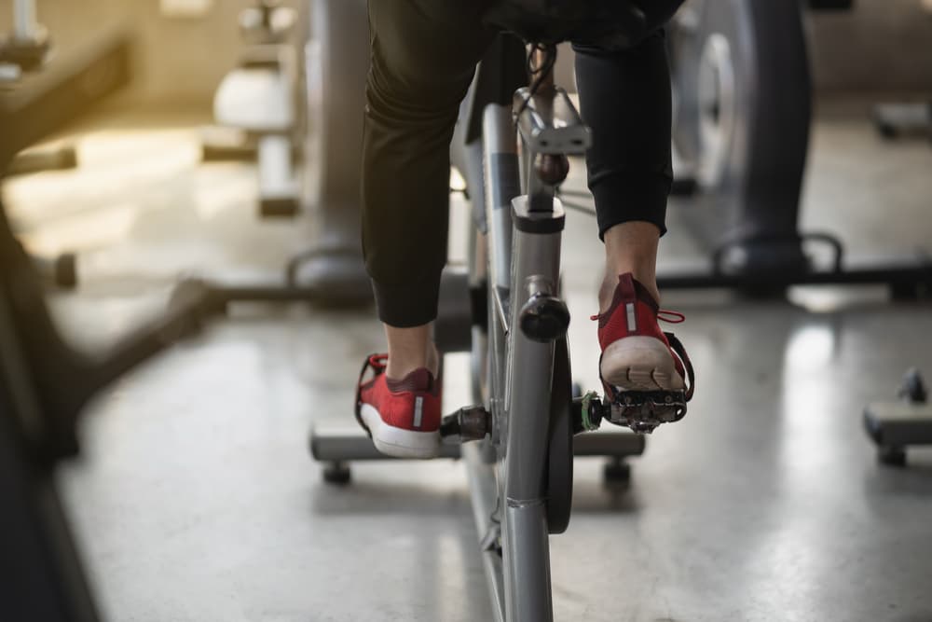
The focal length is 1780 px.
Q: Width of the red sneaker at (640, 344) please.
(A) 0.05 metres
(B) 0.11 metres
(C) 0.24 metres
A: B
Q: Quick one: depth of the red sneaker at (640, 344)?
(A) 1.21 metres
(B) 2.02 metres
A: B
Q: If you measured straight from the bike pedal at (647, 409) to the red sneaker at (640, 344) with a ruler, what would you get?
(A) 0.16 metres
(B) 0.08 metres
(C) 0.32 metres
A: B
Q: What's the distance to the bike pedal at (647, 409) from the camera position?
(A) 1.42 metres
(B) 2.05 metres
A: B
